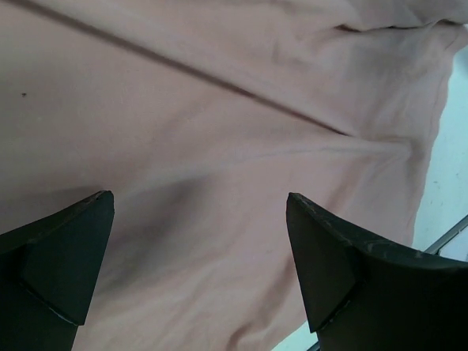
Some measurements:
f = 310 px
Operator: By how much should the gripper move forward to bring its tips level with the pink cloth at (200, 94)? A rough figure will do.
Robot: 3 in
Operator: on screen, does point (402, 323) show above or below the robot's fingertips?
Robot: below
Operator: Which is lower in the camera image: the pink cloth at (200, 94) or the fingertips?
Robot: the fingertips
